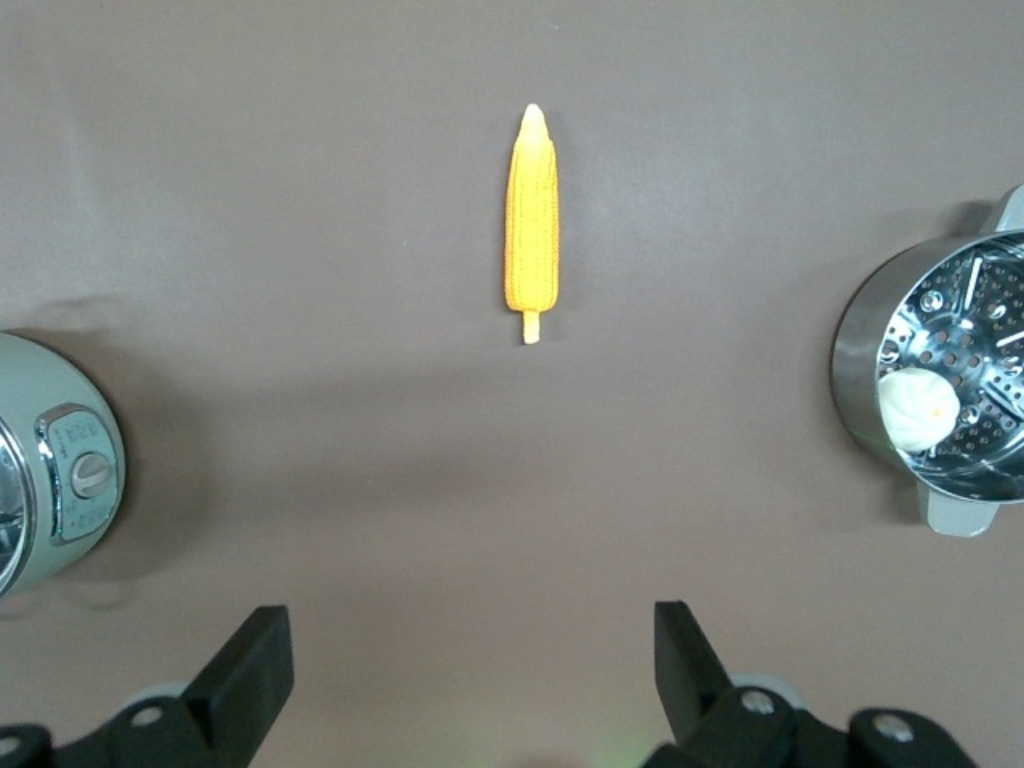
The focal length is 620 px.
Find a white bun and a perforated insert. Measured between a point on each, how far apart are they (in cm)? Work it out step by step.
White bun: pixel (917, 408), depth: about 56.3 cm
Perforated insert: pixel (944, 368), depth: about 59.4 cm
Difference across the image: about 6.0 cm
Depth difference = 59.4 - 56.3 = 3.1 cm
Straight-line distance = sqrt(difference across the image^2 + depth difference^2) = sqrt(6.0^2 + 3.1^2) = 6.8 cm
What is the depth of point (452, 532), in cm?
63.5
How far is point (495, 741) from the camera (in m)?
0.68
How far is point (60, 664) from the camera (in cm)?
67.1
